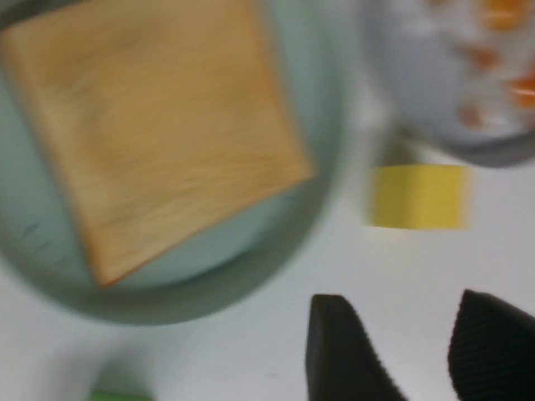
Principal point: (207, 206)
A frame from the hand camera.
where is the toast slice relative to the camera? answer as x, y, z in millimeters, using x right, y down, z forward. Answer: [-30, -59, 228]
